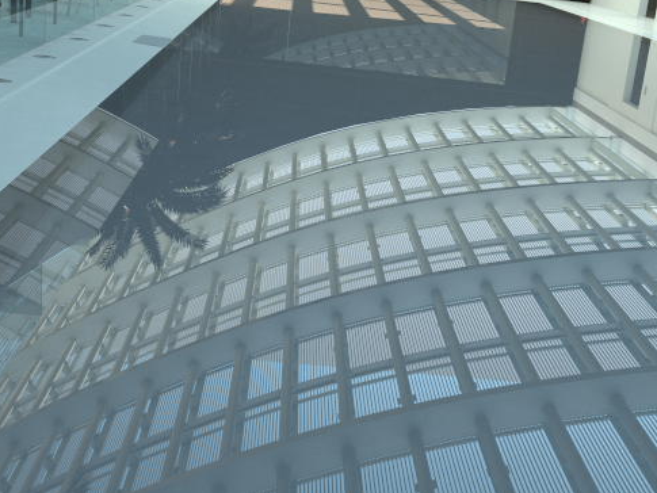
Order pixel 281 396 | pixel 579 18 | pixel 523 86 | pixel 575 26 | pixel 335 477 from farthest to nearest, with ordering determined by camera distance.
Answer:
pixel 579 18
pixel 575 26
pixel 523 86
pixel 281 396
pixel 335 477

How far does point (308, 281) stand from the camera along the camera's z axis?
4962mm

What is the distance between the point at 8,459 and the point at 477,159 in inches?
223

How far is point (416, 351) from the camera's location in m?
4.23

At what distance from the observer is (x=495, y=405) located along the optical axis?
3.78 meters

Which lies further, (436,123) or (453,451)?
(436,123)

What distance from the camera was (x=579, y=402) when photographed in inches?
153

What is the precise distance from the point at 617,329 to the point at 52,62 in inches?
275

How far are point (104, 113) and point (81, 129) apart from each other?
2.39ft

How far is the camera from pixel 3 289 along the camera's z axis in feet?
14.6

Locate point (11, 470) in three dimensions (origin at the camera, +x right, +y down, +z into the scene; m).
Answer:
(-0.81, 0.58, 3.02)

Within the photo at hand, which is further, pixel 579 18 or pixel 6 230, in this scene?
pixel 579 18

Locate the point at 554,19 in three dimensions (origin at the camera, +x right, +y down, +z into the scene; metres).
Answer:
(5.24, -5.20, 27.80)

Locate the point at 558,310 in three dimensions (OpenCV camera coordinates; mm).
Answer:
(964, 270, 4907)

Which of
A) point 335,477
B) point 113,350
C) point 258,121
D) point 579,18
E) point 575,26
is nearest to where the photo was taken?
point 335,477

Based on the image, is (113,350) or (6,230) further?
(6,230)

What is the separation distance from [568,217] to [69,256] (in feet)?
9.93

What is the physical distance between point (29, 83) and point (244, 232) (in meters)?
4.26

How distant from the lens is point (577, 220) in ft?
22.0

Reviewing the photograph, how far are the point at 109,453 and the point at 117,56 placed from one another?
894 centimetres

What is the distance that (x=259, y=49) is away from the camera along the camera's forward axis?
1391 cm

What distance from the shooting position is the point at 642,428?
3710mm

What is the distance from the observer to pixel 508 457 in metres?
3.39
